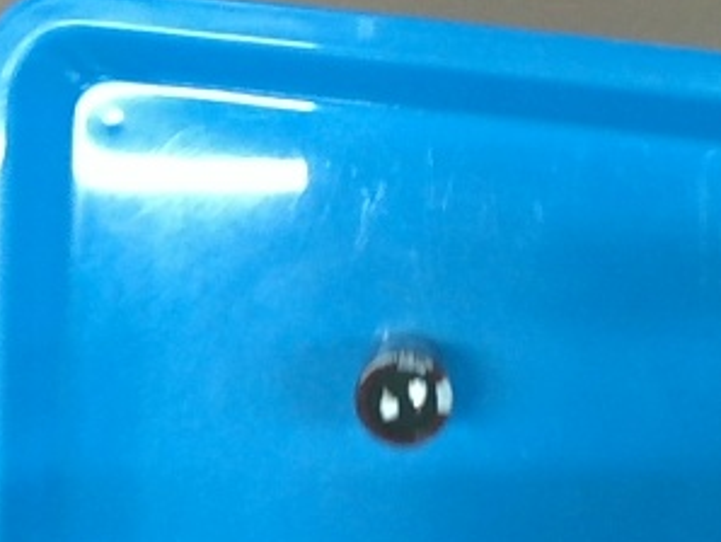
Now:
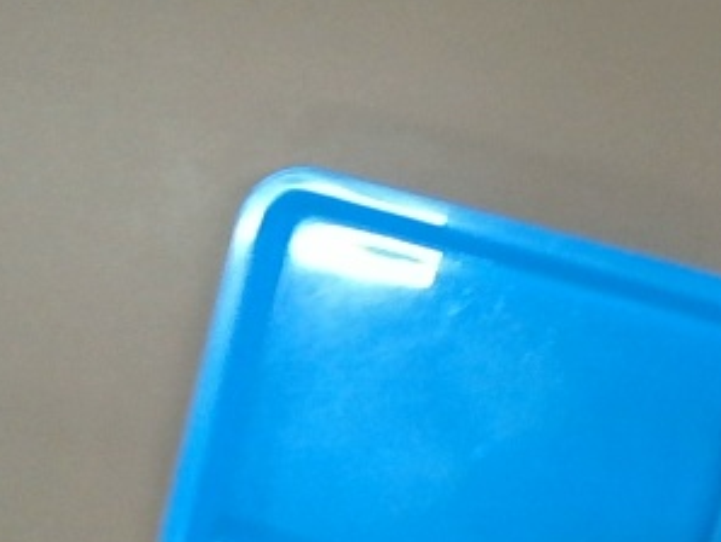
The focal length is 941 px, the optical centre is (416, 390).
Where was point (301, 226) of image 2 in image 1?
[86, 94]
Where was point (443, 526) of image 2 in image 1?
out of view
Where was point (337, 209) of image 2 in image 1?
[143, 54]
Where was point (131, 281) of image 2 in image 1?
out of view
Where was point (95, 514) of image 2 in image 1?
out of view
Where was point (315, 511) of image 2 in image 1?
out of view
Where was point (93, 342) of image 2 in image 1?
out of view
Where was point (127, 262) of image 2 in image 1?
out of view
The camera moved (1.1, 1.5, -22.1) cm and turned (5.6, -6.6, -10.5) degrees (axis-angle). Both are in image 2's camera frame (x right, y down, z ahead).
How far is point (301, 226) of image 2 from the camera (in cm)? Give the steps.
Match in image 1: (86, 94)
Lens distortion: small
Corrected for the turn = (86, 94) rotated by (-5.6, 6.6, 10.5) degrees = (257, 157)
Parallax in y = 157 - 226 = -69 px
Pixels from centre = 157 - 390 = -233 px
Depth = (focal length × move down - pixels from centre × move ahead) / parallax = (941 × 1.5 - (-233) × (-22.1)) / (-69) = (1411.5 - 5149.3) / (-69) = -3737.8 / (-69) = 54.2 cm
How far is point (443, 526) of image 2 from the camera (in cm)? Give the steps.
Match in image 1: out of view, so can't triangulate
Depth ≈ 55.8 cm
